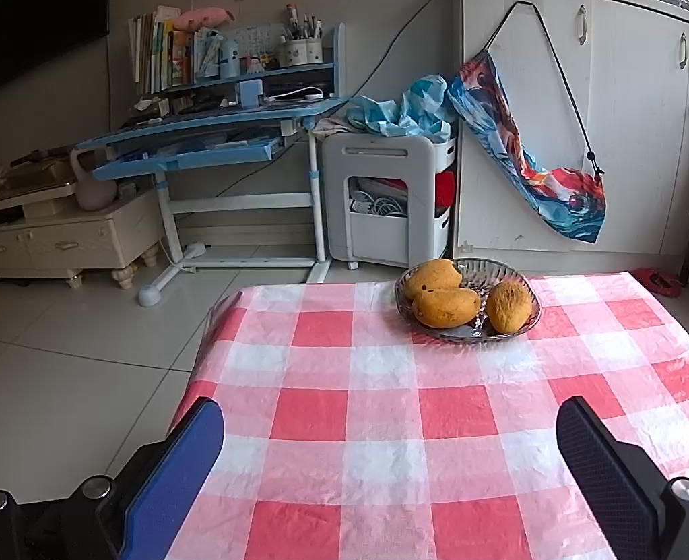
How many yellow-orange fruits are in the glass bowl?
There are three fruits in the bowl.
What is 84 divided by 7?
12
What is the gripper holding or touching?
Nothing
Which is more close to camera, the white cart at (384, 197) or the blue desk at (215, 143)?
The blue desk, it seems.
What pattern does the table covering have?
It has a checked pattern of red, pink and white squares.
